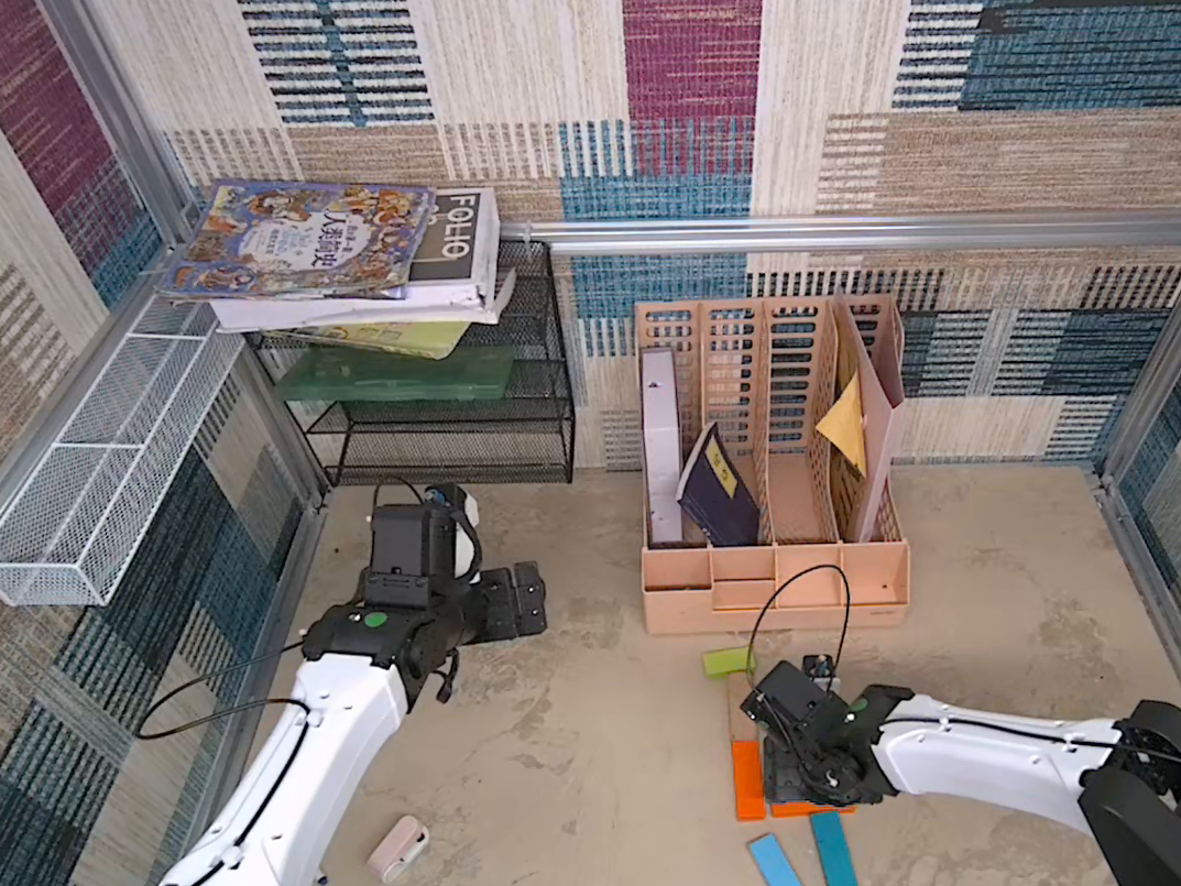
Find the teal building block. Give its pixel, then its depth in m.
(828, 830), 0.897 m
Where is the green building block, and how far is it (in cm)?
(719, 658), 103.4 cm
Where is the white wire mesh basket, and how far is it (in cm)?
(68, 534), 71.4 cm
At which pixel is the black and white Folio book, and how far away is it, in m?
(459, 272), 0.810 m
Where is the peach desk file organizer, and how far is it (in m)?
(768, 488), 1.191 m
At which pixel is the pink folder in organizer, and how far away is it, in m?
(881, 326), 1.088 m
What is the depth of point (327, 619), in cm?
58.6
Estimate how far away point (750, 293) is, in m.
1.047
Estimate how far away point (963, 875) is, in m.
0.866
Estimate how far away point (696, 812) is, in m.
0.901
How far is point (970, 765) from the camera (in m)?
0.575
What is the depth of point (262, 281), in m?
0.786
